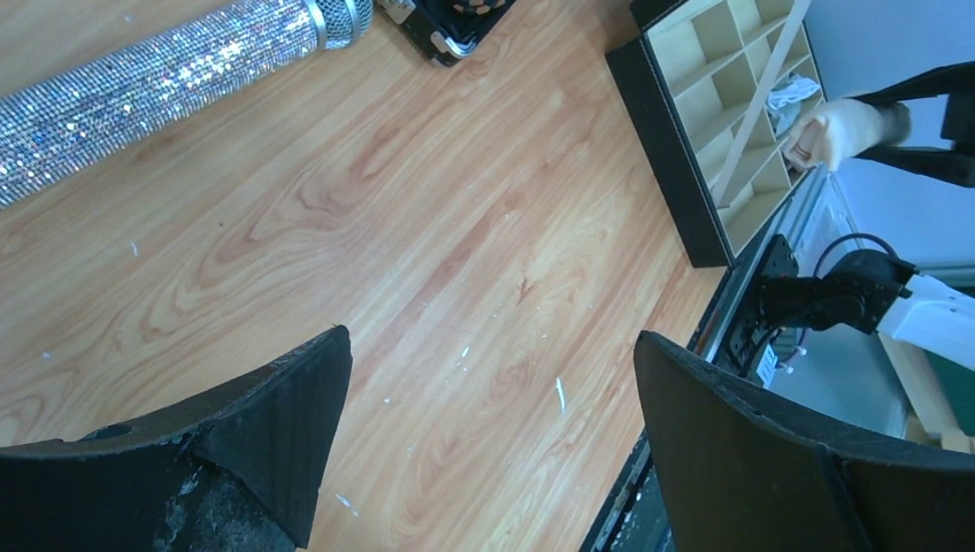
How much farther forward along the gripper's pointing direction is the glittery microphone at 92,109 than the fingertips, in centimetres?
around 12.3 cm

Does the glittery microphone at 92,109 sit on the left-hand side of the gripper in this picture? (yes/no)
yes

